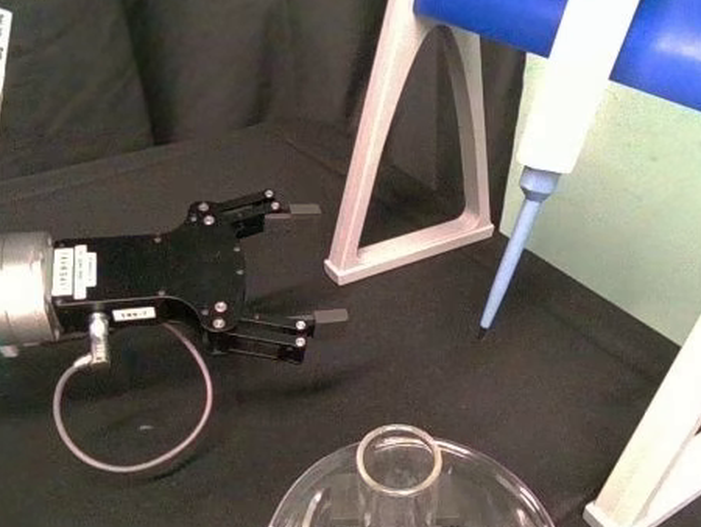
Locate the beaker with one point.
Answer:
(502,510)

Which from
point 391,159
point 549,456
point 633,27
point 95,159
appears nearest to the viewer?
point 633,27

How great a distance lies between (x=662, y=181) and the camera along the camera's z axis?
74.3 cm

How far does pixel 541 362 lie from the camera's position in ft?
1.43

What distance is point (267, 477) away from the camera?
0.35 m

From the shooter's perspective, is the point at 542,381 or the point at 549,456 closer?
the point at 549,456

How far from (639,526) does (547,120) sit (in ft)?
0.70

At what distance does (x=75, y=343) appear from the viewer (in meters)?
0.44

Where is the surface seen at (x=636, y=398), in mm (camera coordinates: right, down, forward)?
(192, 91, 407)

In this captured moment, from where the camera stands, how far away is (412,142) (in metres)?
0.88

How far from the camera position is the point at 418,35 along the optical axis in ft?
1.43

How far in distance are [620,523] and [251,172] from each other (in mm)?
502

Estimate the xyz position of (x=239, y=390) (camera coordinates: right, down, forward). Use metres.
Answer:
(-0.075, 0.086, 0.409)

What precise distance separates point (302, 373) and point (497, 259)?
0.719 feet

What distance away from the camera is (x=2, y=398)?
1.305 ft

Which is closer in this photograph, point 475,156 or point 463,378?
point 463,378

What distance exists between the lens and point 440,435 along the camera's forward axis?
0.38 metres
